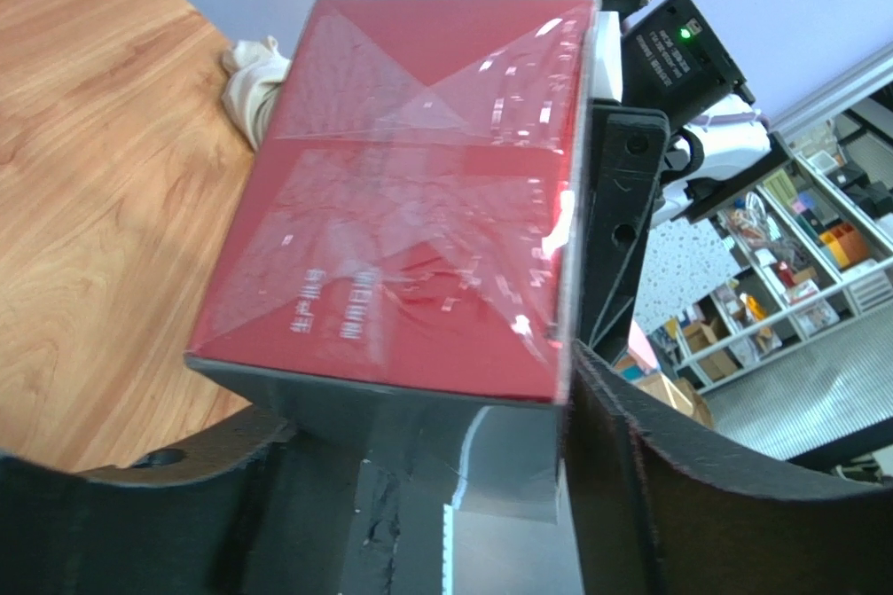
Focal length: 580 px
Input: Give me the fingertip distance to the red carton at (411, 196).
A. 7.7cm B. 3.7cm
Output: A
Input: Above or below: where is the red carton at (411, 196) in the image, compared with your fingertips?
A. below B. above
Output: B
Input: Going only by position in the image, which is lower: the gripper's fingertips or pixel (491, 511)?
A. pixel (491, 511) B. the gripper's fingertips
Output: A
